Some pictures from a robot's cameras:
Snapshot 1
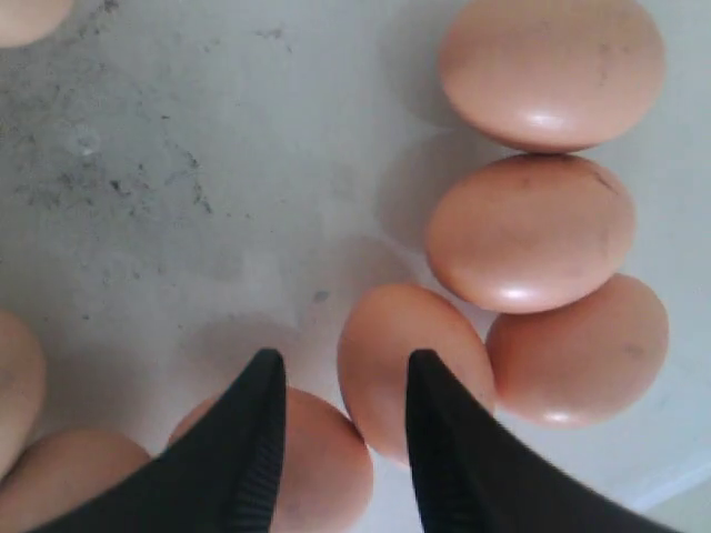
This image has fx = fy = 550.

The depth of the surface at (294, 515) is 12.5 cm.
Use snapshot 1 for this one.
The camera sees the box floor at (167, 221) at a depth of 14.3 cm.
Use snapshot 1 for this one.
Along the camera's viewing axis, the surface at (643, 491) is 25.1 cm out.
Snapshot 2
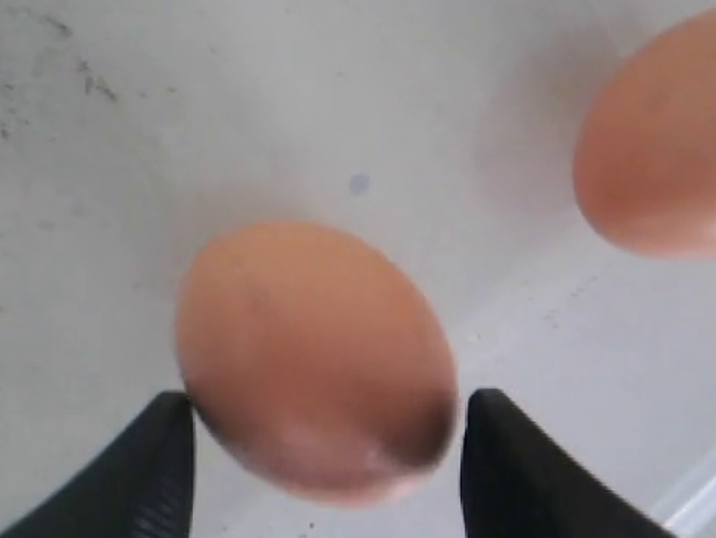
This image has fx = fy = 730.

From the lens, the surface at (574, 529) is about 8.0 cm away.
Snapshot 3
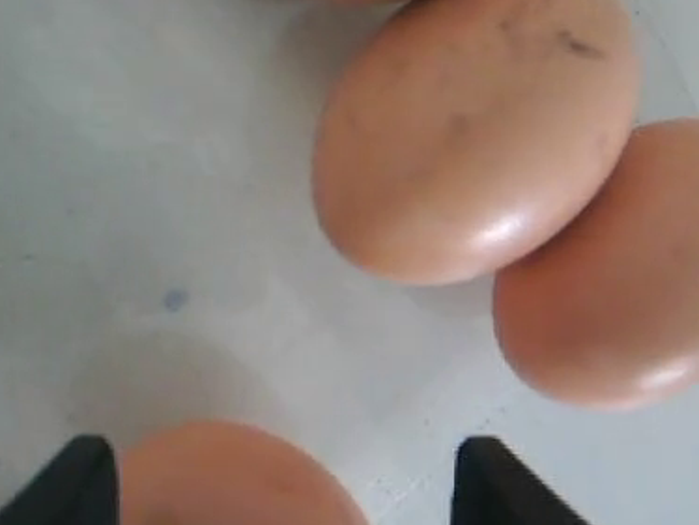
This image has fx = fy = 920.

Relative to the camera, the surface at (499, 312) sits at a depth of 17.0 cm.
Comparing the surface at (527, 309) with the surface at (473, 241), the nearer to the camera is the surface at (473, 241).
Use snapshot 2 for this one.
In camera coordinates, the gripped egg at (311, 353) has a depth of 10.5 cm.
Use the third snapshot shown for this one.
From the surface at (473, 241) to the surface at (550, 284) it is 2.6 cm.
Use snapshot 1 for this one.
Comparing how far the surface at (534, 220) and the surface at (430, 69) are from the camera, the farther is the surface at (430, 69).
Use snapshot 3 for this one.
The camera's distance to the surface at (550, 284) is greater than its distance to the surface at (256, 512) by 2.3 cm.
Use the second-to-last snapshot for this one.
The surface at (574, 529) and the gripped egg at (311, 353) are 4.2 cm apart.
